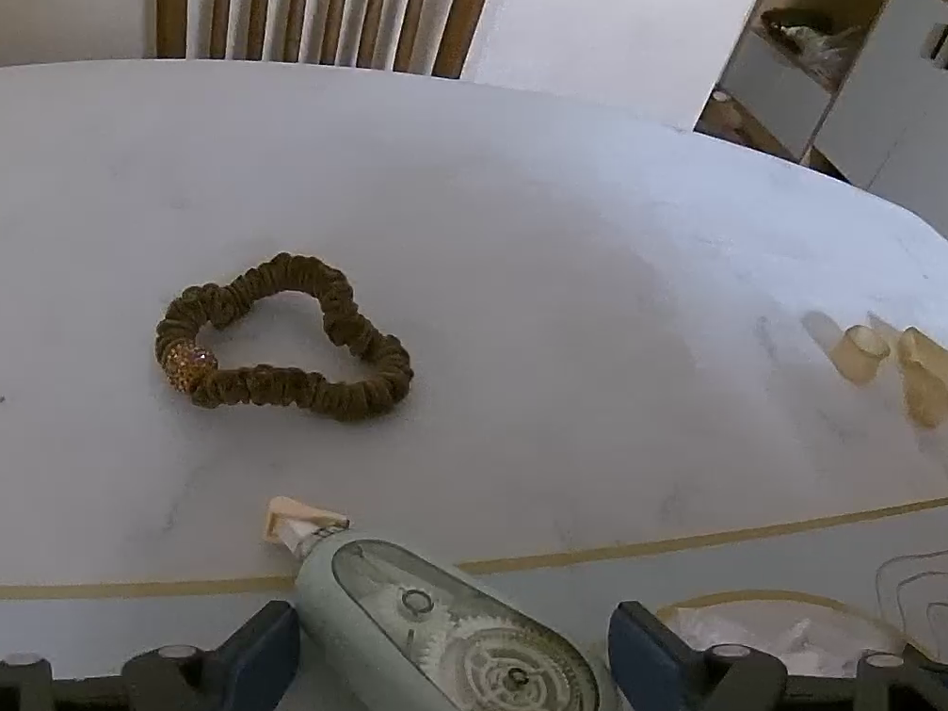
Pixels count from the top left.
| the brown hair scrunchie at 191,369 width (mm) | 77 |
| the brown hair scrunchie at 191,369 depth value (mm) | 196 |
